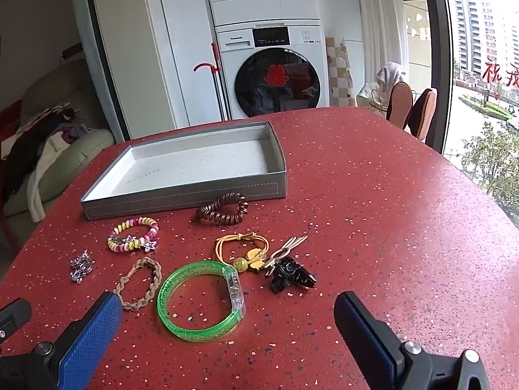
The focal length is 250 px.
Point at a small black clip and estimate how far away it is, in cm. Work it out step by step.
Position in the image: (289, 272)
Opposite edges: (289, 256), (293, 284)
Apparent size = sqrt((293 - 289)^2 + (284 - 256)^2) = 28 px
Actual size ≈ 2.4 cm
Depth = focal length * actual size / apparent size = 250 * 2.4 / 28 = 21.4 cm
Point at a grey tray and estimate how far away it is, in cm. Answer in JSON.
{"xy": [182, 171], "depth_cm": 40.6}
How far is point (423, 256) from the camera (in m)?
0.193
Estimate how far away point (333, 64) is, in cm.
118.7
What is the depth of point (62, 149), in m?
1.020
